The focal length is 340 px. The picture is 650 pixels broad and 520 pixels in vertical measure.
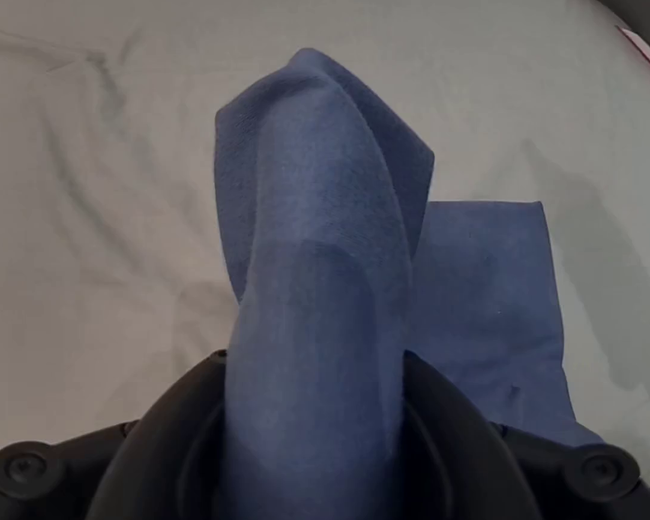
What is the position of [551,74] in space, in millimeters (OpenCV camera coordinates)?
(309, -229, 342)

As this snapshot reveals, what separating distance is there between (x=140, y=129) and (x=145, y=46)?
0.402 ft

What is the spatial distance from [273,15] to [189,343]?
33.8 cm

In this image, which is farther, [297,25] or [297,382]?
[297,25]

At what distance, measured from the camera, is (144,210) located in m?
0.20

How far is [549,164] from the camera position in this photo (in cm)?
27.1

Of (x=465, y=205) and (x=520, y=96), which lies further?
(x=520, y=96)

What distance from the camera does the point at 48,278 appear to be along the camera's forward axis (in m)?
0.18

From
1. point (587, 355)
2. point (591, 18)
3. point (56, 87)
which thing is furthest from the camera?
point (591, 18)

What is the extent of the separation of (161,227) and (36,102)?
21.0cm

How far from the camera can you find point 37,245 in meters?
0.18

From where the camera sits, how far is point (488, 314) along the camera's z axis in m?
0.20

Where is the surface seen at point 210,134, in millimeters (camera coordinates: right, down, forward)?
(-86, -91, 233)

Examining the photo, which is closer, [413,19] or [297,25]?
[297,25]

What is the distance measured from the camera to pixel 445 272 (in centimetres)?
21.2

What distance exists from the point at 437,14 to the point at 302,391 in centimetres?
47.5

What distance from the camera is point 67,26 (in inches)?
10.58

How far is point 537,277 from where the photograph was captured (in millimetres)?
221

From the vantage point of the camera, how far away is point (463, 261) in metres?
0.22

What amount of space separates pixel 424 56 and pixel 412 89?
0.07m

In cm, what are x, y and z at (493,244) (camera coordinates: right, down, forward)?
(12.0, -0.7, 22.5)

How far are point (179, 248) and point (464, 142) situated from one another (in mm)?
239

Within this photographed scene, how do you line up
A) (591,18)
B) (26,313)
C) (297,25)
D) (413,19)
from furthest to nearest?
(591,18), (413,19), (297,25), (26,313)
